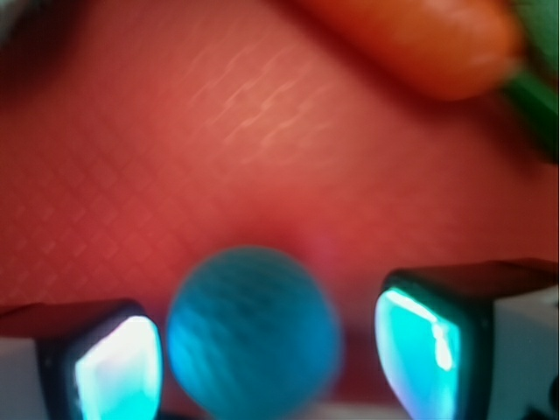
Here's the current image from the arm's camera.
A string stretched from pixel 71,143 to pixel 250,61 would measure 0.064m.
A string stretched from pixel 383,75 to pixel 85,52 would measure 0.096m.
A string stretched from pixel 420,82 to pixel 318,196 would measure 0.043m.
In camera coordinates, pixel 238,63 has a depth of 0.088m.
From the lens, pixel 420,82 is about 0.079m away.
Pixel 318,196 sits 0.091m from the camera.
